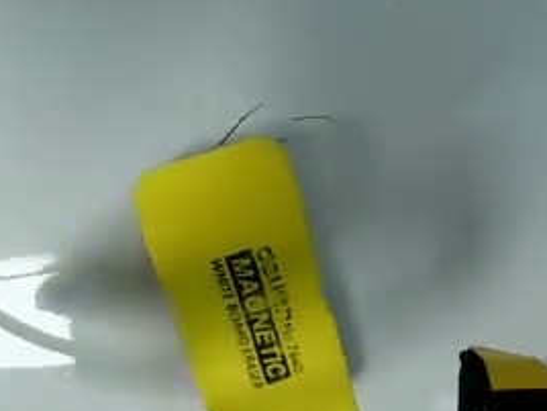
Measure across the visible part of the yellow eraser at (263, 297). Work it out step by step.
Real span ≈ 4.6 cm
Edge pixels: (177, 327), (319, 279)
Span in the image = sqrt((319 - 177)^2 + (327 - 279)^2) = 150 px
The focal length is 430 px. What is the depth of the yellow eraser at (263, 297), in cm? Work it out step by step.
Distance = focal length * real span / span in the image = 430 * 4.6 / 150 = 13.2 cm
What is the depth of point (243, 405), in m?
0.125
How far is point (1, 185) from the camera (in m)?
0.149
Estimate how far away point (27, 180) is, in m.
0.150
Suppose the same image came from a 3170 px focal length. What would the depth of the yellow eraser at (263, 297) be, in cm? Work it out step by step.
Distance = focal length * real span / span in the image = 3170 * 4.6 / 150 = 97.2 cm
